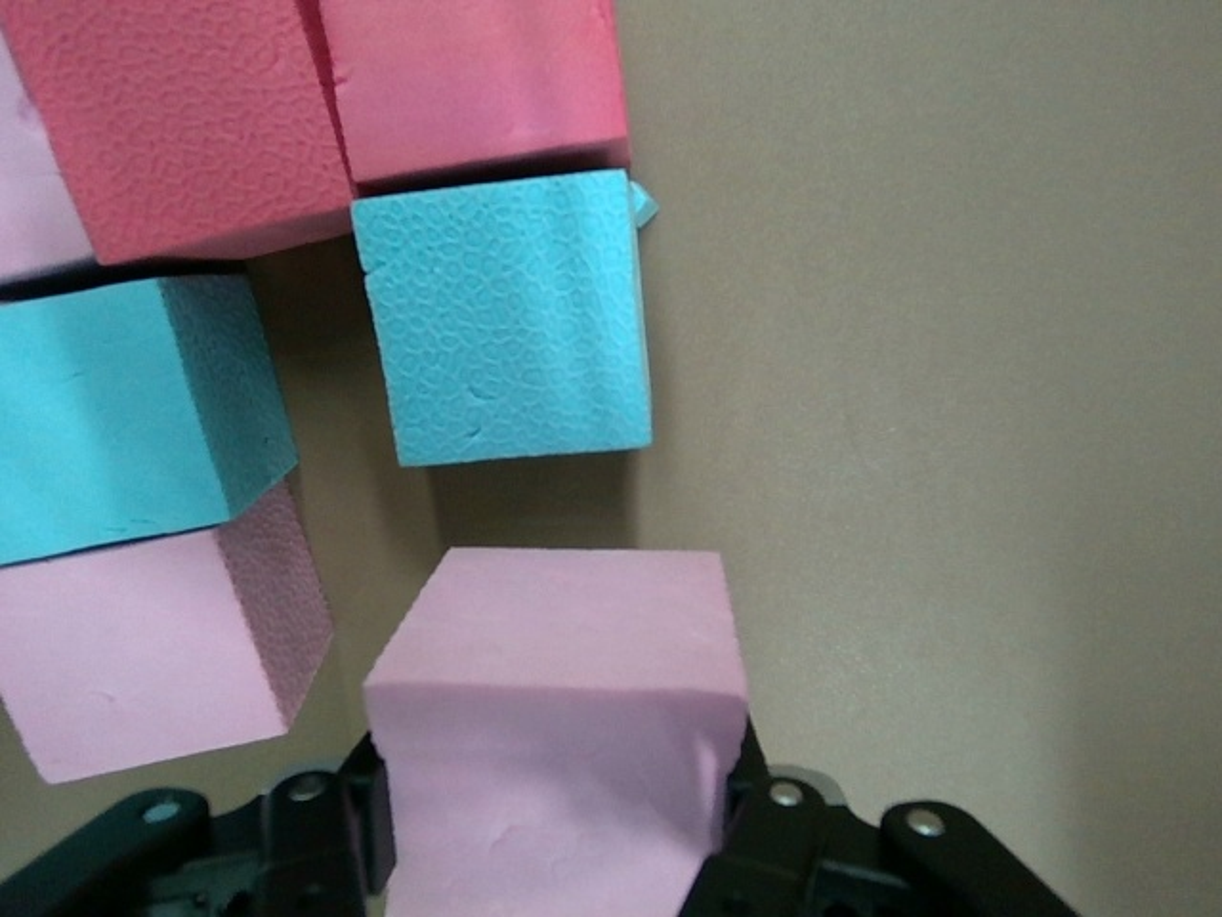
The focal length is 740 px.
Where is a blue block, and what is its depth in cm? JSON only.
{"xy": [142, 409], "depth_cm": 16.7}
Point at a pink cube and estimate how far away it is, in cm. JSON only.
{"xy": [447, 85], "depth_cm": 14.8}
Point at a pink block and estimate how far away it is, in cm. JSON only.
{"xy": [163, 648], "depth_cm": 18.2}
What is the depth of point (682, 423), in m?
0.224
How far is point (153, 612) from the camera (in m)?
0.180
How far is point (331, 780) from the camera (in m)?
0.115
